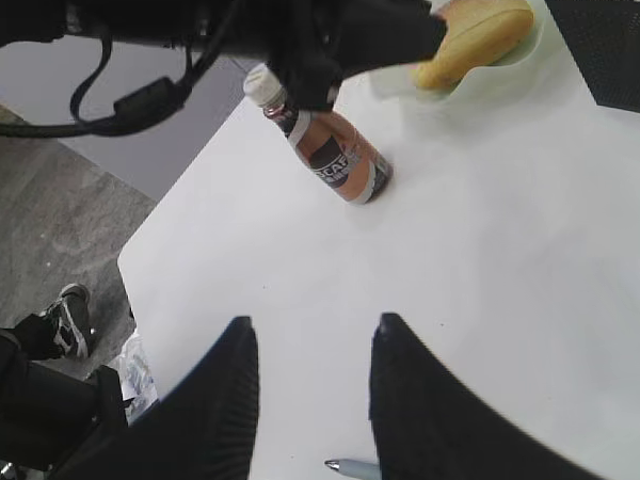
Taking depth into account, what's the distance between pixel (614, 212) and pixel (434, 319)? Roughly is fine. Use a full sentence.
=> The vector from pixel (614, 212) to pixel (434, 319) has a length of 0.14 metres.
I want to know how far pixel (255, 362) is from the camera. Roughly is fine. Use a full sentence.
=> The image puts pixel (255, 362) at a depth of 0.11 metres.
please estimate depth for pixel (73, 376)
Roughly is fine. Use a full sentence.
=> The image puts pixel (73, 376) at a depth of 2.32 metres.
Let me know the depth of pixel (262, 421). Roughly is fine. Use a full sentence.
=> The estimated depth of pixel (262, 421) from the camera is 0.47 metres.
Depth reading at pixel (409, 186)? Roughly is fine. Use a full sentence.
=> The distance from the camera to pixel (409, 186) is 0.49 metres.
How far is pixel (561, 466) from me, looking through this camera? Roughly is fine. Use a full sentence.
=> The camera depth at pixel (561, 466) is 0.07 metres.
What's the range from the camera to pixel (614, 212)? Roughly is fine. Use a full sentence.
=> Looking through the camera, pixel (614, 212) is about 0.35 metres away.
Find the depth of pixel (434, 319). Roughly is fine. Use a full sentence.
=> The camera's distance to pixel (434, 319) comes out to 0.40 metres.
